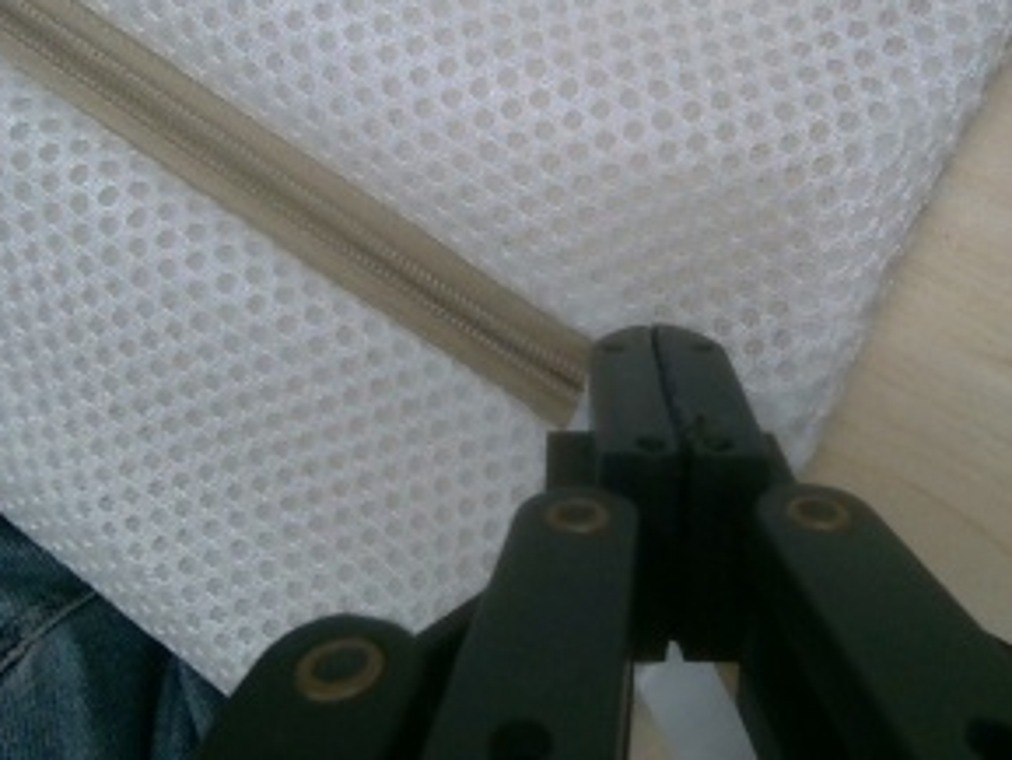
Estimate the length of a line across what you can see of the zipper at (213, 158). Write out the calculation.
Actual size ≈ 1.5 cm
Endpoints: (194, 187), (243, 114)
Apparent size = √((243 − 194)² + (187 − 114)²) = 88 px
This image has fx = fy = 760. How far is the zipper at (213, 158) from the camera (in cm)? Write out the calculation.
Distance from the camera = focal length × actual size ÷ apparent size = 760 × 1.5 ÷ 88 = 13.0 cm
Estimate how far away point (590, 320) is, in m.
0.10
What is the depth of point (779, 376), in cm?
9.2
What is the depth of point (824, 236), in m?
0.10
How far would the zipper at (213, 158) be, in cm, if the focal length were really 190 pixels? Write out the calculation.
Distance from the camera = focal length × actual size ÷ apparent size = 190 × 1.5 ÷ 88 = 3.2 cm
